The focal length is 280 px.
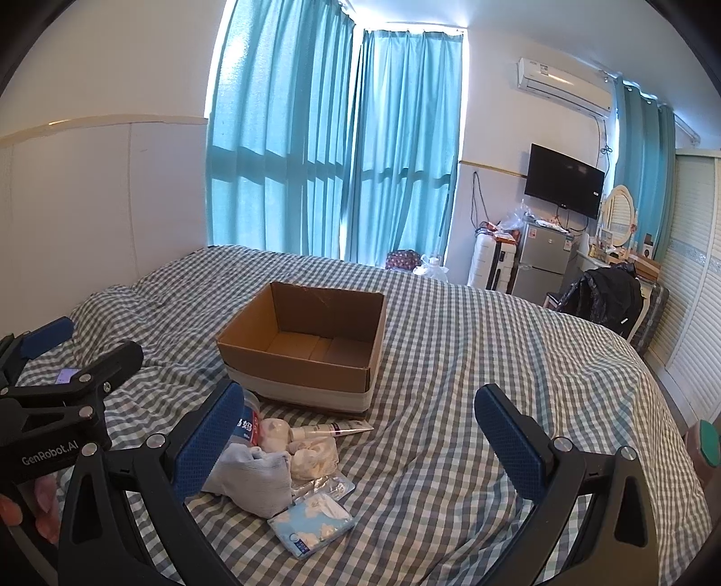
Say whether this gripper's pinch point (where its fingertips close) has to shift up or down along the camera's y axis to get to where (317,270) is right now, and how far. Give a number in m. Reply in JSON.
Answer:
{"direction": "up", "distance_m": 0.129}

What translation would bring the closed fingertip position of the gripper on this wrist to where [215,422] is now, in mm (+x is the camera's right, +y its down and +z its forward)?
(-50, 3, -51)

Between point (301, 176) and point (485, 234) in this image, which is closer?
point (301, 176)

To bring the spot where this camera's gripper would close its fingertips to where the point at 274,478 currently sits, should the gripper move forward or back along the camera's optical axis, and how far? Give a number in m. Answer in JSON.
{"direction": "forward", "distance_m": 0.095}

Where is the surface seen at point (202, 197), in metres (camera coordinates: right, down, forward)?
(-0.576, -0.384, 0.844)

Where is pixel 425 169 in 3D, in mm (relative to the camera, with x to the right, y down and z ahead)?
(557, -1137, 2138)

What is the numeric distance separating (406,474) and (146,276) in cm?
83.6

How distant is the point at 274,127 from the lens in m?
1.167

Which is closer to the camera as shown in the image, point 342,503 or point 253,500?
point 253,500

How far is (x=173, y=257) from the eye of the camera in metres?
0.782

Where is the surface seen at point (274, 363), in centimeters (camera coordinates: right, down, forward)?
(-10.9, 7.7, 33.9)

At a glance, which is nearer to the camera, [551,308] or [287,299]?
[287,299]

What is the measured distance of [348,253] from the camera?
2567 millimetres

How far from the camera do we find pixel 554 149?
5.155 feet

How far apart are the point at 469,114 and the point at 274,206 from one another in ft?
5.585

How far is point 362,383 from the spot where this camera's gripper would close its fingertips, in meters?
0.213

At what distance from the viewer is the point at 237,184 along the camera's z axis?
1104 mm

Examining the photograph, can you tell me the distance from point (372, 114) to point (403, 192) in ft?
2.510

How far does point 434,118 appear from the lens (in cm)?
190.8

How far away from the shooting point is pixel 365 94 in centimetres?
191.4

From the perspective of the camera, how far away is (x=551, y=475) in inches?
2.03

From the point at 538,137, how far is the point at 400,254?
5.310 ft

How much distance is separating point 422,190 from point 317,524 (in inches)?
94.86

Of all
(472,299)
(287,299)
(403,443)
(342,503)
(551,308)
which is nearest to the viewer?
(342,503)

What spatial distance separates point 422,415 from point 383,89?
2.530 metres

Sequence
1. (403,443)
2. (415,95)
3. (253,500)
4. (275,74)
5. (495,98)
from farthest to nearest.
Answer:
(415,95) → (495,98) → (275,74) → (403,443) → (253,500)

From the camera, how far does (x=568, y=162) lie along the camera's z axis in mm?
1524
